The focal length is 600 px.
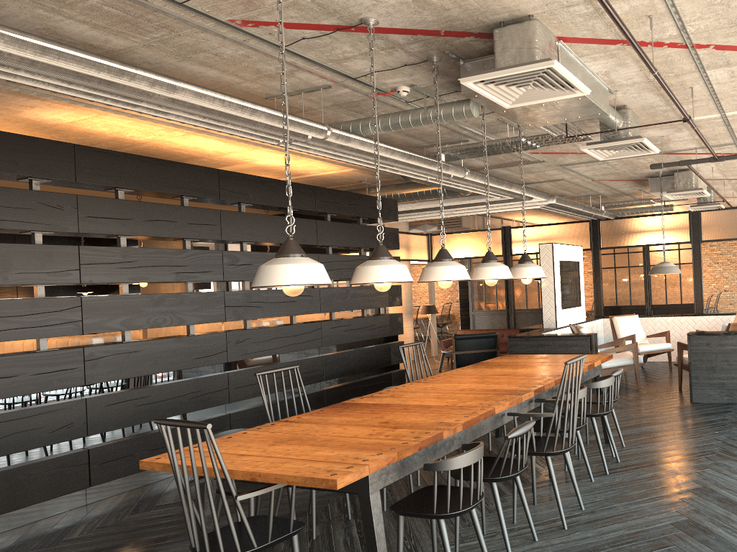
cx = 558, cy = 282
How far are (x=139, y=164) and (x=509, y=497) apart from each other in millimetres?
4082

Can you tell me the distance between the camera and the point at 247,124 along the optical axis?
4.14 m

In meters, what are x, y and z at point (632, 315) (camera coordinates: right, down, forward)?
(1.27, 0.57, 10.31)

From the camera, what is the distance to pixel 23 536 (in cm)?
398

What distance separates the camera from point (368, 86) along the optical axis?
460 centimetres

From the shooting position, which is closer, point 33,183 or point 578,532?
point 578,532

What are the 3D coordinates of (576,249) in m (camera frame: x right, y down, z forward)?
(0.31, -0.54, 9.97)

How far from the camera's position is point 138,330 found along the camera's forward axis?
9.50m

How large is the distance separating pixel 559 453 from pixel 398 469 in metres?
1.23

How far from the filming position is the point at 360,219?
7.65 metres

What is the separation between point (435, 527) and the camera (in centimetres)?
313

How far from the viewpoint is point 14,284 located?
13.6ft

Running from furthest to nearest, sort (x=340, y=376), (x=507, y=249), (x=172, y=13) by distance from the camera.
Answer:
(x=507, y=249) → (x=340, y=376) → (x=172, y=13)

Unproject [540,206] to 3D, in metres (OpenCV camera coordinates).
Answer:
(-0.28, -1.21, 9.57)

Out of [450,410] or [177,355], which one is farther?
[177,355]

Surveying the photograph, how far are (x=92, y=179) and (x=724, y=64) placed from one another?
4939 millimetres

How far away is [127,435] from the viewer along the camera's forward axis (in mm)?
4844

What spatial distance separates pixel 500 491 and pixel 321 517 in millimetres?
1225

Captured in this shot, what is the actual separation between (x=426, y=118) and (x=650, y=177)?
17.5 ft

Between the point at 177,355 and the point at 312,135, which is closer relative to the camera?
the point at 312,135

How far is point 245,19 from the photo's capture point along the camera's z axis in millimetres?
3408

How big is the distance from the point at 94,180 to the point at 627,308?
969 cm

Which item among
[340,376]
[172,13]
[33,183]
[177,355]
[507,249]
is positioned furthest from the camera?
[507,249]
